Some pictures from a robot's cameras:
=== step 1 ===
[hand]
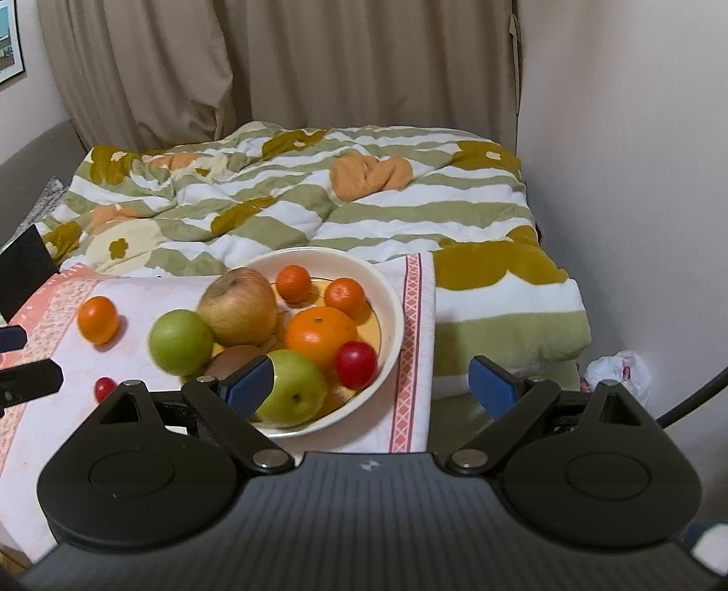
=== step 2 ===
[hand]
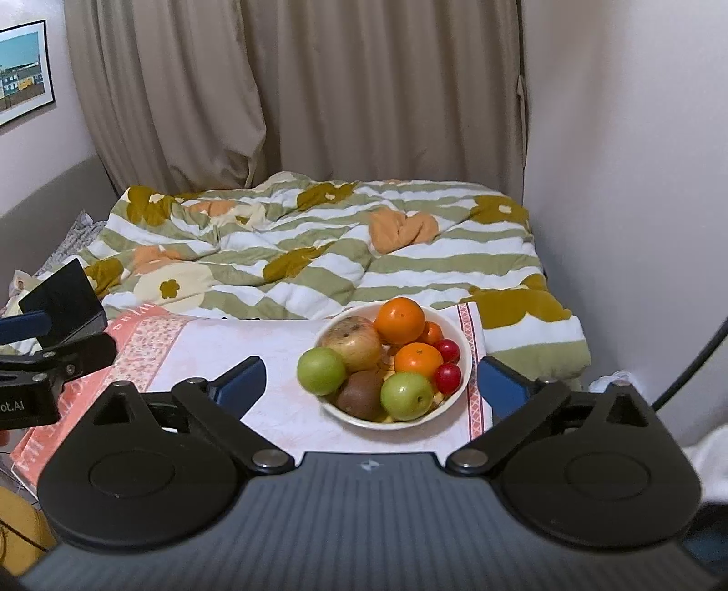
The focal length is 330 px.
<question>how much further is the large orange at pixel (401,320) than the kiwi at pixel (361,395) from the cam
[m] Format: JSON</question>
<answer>{"answer_m": 0.055}</answer>
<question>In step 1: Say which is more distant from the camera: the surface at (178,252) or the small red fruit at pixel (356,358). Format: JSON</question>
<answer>{"answer": "surface at (178,252)"}</answer>
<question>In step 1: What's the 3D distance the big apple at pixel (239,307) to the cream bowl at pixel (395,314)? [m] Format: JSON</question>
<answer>{"answer_m": 0.125}</answer>
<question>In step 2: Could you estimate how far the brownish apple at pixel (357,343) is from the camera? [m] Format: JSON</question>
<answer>{"answer_m": 0.382}</answer>
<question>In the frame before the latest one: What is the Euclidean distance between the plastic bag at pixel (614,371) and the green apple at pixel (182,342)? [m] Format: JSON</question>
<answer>{"answer_m": 0.670}</answer>
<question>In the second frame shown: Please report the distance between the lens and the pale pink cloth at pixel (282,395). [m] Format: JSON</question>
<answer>{"answer_m": 0.404}</answer>
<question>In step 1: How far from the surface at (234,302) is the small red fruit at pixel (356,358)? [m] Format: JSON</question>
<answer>{"answer_m": 0.108}</answer>
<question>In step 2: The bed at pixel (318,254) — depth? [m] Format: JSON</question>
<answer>{"answer_m": 0.951}</answer>
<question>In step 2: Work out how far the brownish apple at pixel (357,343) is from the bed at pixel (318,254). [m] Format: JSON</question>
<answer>{"answer_m": 0.601}</answer>
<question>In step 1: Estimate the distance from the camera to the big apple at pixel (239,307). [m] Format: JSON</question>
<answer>{"answer_m": 0.255}</answer>
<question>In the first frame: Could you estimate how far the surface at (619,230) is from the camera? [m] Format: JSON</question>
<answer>{"answer_m": 0.562}</answer>
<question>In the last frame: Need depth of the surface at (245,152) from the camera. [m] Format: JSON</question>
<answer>{"answer_m": 1.324}</answer>
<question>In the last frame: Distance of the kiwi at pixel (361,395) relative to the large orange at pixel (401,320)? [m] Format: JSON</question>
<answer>{"answer_m": 0.103}</answer>
